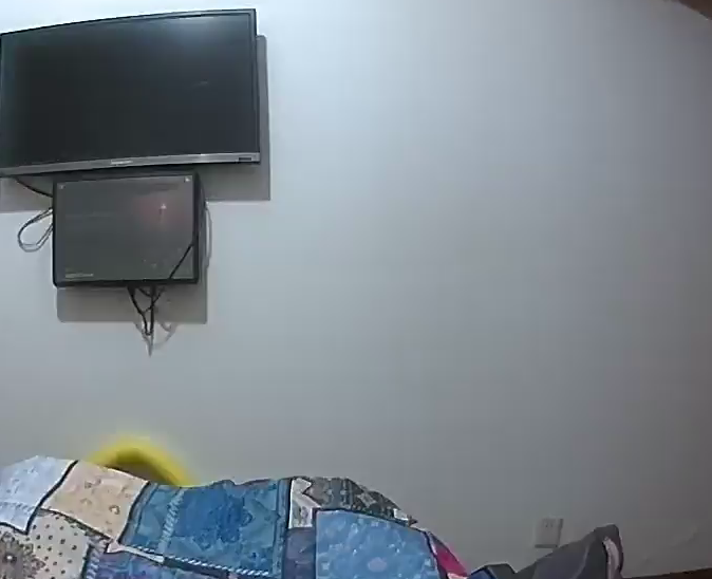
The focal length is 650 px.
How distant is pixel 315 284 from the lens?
1752 mm

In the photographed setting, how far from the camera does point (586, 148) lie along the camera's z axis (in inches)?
73.34

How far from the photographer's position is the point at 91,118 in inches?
63.69

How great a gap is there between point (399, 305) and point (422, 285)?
0.083 metres

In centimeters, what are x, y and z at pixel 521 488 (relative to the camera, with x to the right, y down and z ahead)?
(51.1, 55.9, 183.6)

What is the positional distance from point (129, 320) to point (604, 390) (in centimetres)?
139.9

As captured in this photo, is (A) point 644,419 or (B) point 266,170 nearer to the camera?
(B) point 266,170

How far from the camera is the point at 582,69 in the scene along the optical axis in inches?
73.63

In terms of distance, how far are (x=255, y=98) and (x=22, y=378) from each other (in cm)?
101.1

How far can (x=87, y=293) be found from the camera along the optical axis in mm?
1675

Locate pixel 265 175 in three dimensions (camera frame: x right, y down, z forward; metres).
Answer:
(-0.234, -0.307, 1.741)

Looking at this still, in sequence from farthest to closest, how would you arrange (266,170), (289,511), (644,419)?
(644,419), (266,170), (289,511)

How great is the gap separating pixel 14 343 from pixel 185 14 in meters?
1.052

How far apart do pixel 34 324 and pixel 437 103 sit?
1297 mm

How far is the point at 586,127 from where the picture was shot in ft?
6.119

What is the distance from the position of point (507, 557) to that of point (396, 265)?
92.7 cm

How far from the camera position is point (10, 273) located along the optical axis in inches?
64.76

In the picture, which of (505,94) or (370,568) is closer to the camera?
(370,568)

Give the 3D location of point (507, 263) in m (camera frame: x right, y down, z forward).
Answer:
(0.432, -0.081, 1.822)

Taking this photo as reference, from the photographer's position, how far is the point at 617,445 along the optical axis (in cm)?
187.7

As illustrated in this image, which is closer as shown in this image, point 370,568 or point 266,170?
point 370,568

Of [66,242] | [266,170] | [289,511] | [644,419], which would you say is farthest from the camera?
[644,419]

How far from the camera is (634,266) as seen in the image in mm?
1876
